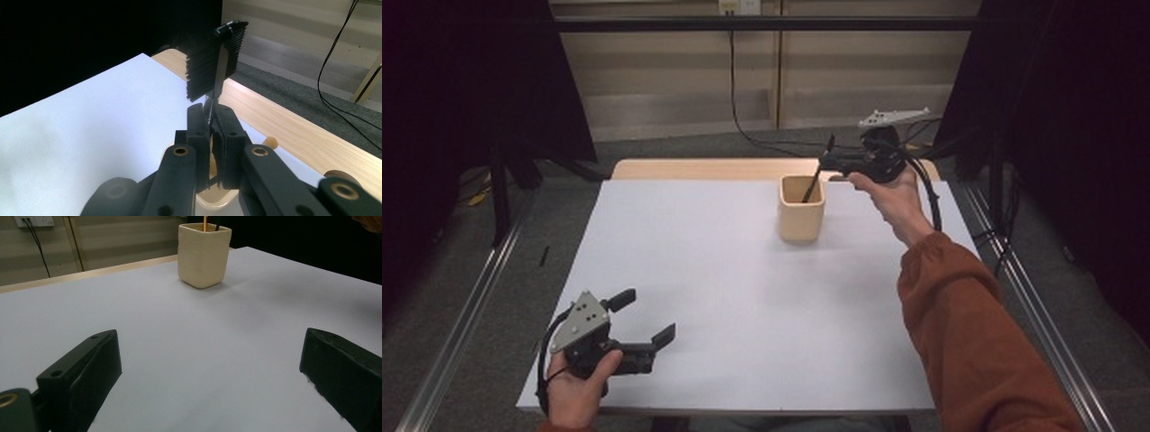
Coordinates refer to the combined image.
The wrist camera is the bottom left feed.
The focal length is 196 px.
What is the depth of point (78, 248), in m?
1.32
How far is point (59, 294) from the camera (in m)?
0.35
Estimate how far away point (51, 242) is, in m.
1.19
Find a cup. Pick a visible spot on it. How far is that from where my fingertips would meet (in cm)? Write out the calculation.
Where the fingertips would meet: pixel (208, 336), depth ≈ 11.4 cm
Cup: pixel (205, 254), depth ≈ 35.4 cm
Forward = object depth − fingertip depth = 35.4 − 11.4 = 24.0 cm
Right of the fingertips ≈ 1.5 cm
Down from the fingertips ≈ -13.4 cm
Total distance = √(forward² + right² + down²) = √(24.0² + 1.5² + (-13.4)²) = 27.5 cm
